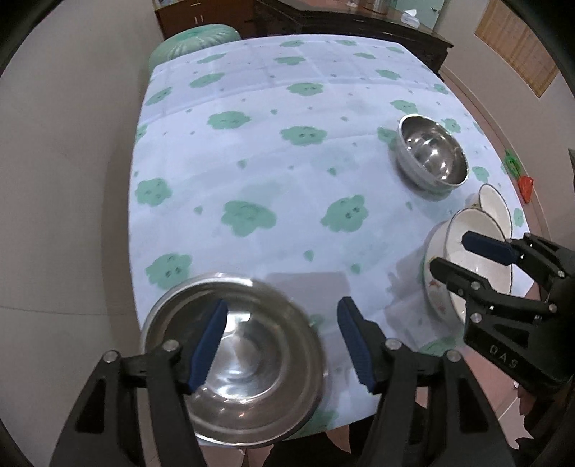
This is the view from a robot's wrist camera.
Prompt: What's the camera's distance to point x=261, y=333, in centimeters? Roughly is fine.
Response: It's about 22 cm away.

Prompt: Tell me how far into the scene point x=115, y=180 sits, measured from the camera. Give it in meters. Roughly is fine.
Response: Close to 0.57 m.

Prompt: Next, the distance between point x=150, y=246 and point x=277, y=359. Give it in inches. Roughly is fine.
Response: Estimated: 8 in.

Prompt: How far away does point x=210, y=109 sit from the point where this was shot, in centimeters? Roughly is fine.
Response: Maybe 31 cm.

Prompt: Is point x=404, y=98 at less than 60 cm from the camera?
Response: Yes

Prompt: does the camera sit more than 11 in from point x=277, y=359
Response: No

